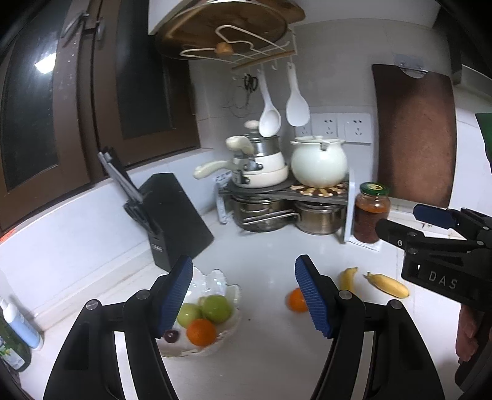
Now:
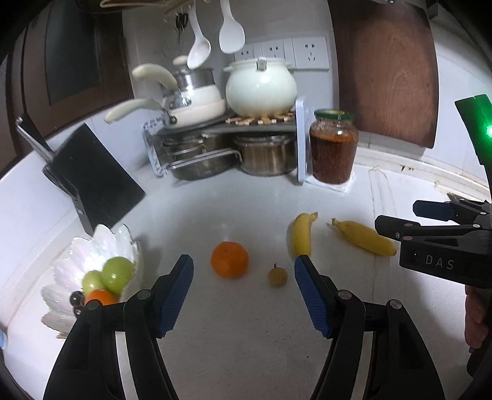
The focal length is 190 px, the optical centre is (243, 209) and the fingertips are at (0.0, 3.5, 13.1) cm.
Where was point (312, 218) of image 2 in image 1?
[353, 271]
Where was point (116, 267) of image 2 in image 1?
[217, 303]
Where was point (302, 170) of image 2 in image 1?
[347, 233]
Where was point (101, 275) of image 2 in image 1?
[199, 308]
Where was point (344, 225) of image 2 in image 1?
[376, 277]
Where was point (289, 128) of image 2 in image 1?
[342, 202]
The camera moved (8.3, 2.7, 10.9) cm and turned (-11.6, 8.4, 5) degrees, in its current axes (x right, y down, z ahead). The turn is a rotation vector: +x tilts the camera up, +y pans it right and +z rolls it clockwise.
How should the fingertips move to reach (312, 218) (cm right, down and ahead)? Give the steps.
Match in image 1: (353, 271)
Lens distortion: too large to triangulate
Depth by eye ≈ 27.7 cm
Right of the camera ≈ 10.5 cm
Down from the camera ≈ 1.4 cm
Offset = (right, down, depth) - fingertips = (10.5, 1.4, 27.7) - (0.0, 3.5, 13.1) = (10.5, -2.1, 14.6) cm
Is that point where the fingertips would close? no
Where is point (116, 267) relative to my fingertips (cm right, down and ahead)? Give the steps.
Match in image 1: (217, 303)
Lens distortion: too large to triangulate
Depth by eye ≈ 18.6 cm
Right of the camera ≈ -15.7 cm
Down from the camera ≈ 7.2 cm
Offset = (right, down, depth) - fingertips = (-15.7, 7.2, 18.6) - (0.0, 3.5, 13.1) = (-15.7, 3.7, 5.5) cm
Is that point where the fingertips would close? no
